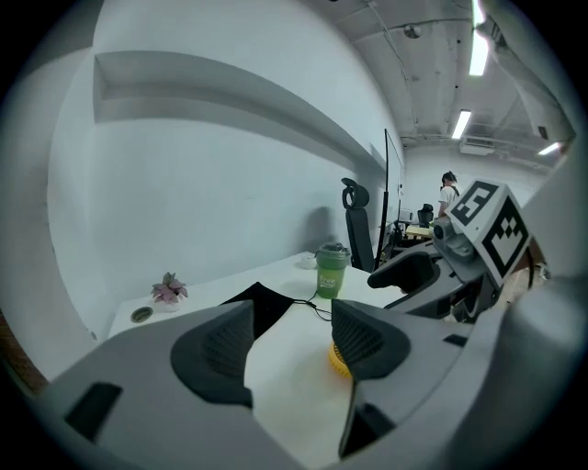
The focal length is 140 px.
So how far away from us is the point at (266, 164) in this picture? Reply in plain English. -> The estimated depth of the point at (266, 164) from the camera is 57.3 cm.
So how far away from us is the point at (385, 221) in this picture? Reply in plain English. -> The estimated depth of the point at (385, 221) from the camera is 103.2 cm.
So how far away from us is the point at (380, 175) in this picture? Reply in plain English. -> The estimated depth of the point at (380, 175) from the camera is 170.2 cm.
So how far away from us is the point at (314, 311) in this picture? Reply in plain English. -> The estimated depth of the point at (314, 311) from the camera is 31.4 cm.
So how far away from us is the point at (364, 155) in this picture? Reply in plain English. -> The estimated depth of the point at (364, 155) from the camera is 107.6 cm.
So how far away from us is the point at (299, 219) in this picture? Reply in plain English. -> The estimated depth of the point at (299, 219) from the camera is 77.9 cm.
